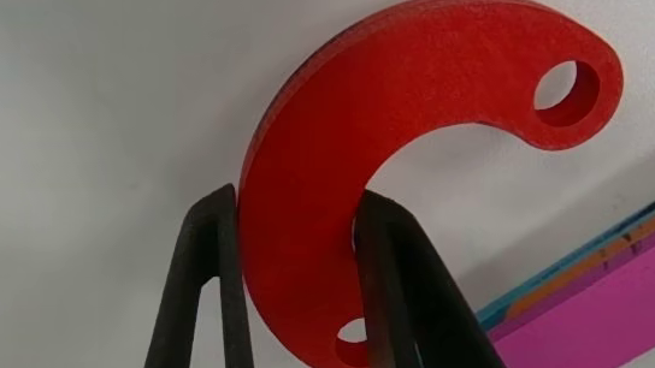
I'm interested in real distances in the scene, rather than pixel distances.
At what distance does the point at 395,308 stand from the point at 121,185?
2.67 inches

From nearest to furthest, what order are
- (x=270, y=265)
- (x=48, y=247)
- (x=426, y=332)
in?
1. (x=426, y=332)
2. (x=270, y=265)
3. (x=48, y=247)

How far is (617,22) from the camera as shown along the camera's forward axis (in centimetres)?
13.3

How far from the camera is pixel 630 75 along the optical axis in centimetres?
13.7

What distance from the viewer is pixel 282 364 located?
0.541ft

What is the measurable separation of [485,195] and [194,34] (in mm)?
60

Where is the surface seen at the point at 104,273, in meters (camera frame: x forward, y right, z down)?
(0.156, -0.046, 0.018)

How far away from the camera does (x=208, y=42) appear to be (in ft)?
0.442

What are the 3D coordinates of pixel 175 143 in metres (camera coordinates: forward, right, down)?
(0.143, -0.028, -0.007)

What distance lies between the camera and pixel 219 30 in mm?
134

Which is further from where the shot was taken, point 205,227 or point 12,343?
point 12,343

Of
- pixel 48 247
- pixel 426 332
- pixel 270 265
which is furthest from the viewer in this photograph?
pixel 48 247

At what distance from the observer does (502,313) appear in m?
0.154

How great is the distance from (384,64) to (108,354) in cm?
9.0

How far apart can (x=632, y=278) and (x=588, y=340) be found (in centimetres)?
1.5

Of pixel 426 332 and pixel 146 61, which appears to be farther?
pixel 146 61

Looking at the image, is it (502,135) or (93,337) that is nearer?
(502,135)

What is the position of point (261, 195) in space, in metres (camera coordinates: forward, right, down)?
(0.125, -0.011, 0.002)

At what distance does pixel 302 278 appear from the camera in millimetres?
132

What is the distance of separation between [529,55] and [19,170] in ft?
0.308

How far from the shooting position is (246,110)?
5.51 inches

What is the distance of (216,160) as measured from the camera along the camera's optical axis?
0.144 m
